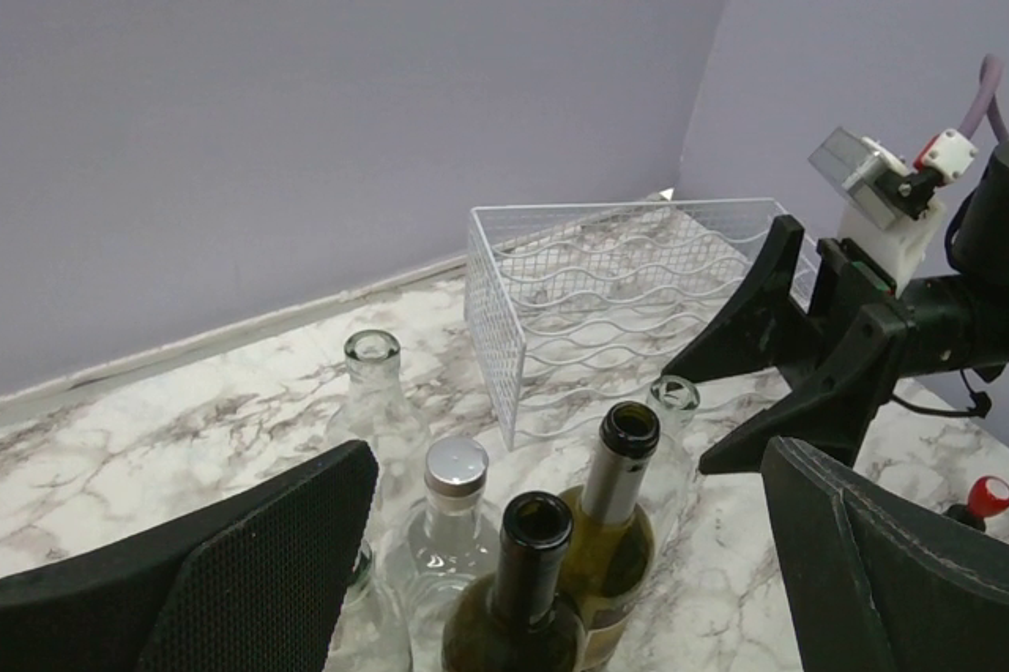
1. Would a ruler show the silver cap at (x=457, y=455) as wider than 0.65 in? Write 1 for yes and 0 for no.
1
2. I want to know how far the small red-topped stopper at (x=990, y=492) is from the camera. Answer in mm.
642 mm
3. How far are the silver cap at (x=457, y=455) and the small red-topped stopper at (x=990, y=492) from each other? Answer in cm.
53 cm
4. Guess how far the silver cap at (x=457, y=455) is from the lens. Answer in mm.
366 mm
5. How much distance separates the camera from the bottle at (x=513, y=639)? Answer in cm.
32 cm
